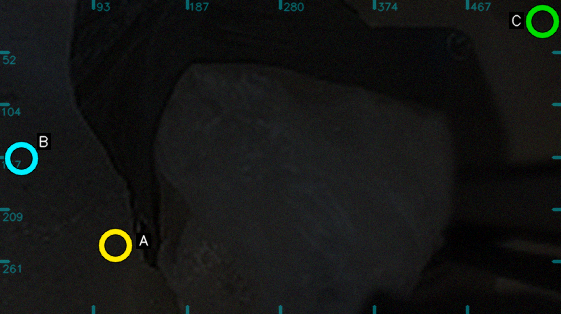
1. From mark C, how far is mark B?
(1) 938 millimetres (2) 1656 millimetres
2
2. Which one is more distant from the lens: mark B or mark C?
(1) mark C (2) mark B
1
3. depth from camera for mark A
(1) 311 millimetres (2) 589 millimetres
2
